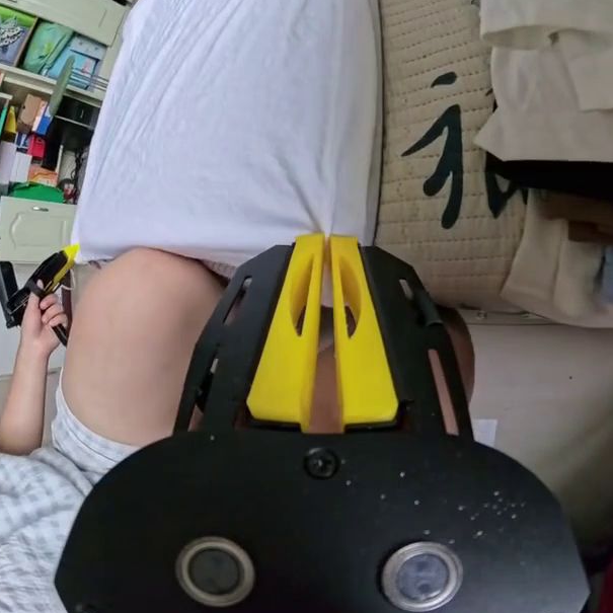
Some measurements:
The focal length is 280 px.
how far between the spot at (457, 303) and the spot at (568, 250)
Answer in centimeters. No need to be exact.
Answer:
11 cm
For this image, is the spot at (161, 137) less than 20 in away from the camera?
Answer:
yes
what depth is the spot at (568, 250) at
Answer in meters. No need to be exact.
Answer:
0.13 m
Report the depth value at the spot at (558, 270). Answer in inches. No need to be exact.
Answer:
6 in
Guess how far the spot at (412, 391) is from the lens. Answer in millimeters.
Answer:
66 mm
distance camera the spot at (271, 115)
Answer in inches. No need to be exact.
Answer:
9 in
